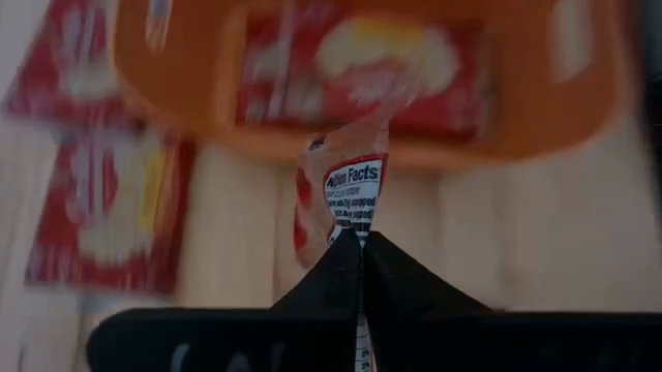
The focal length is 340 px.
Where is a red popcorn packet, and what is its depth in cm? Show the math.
Location: (107, 247)
Endpoints: (99, 287), (122, 133)
Size in pixels = sqrt((122 - 99)^2 + (287 - 133)^2) = 156 px
True size: about 12.2 cm
Depth = focal length * true size / size in pixels = 340 * 12.2 / 156 = 26.6 cm
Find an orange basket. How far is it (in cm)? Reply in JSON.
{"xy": [180, 76], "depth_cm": 23.4}
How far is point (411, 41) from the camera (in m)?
0.281
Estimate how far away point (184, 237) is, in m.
0.274
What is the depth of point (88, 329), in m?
0.257
